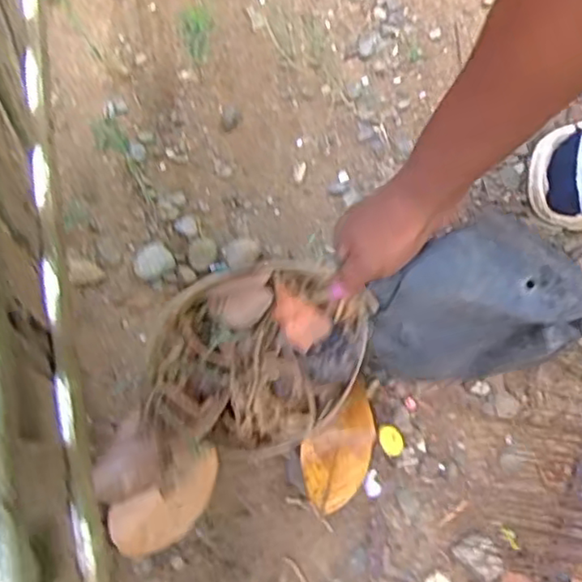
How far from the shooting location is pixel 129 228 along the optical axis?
1.994 feet

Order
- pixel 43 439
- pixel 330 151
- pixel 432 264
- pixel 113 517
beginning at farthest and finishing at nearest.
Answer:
pixel 330 151
pixel 113 517
pixel 432 264
pixel 43 439

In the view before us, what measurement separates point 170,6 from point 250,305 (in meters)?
0.368

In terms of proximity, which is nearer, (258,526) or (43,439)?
(43,439)

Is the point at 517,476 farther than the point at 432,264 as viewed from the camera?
Yes

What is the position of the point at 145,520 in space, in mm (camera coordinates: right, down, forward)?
(-129, 203, 547)

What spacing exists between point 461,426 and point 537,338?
16.7 centimetres

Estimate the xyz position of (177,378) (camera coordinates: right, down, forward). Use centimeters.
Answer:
(-8.1, 6.3, 44.2)

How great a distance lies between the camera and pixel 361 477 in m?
0.550

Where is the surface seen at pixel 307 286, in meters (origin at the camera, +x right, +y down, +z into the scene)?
(0.013, -0.004, 0.497)

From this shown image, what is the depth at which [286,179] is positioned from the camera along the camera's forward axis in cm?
62.4

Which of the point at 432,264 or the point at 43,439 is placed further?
the point at 432,264

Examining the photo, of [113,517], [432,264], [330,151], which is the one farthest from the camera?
[330,151]

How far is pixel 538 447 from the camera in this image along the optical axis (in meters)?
0.587

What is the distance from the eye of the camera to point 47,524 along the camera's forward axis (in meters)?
0.329

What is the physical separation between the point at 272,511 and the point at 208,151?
356 mm

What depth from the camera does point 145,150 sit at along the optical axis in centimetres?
61.7

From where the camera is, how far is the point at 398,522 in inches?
22.55

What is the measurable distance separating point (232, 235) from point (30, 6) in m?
0.270

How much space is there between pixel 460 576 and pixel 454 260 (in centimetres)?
31.4

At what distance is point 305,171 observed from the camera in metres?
0.623

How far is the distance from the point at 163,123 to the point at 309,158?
0.498ft

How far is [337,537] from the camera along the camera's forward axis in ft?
1.867
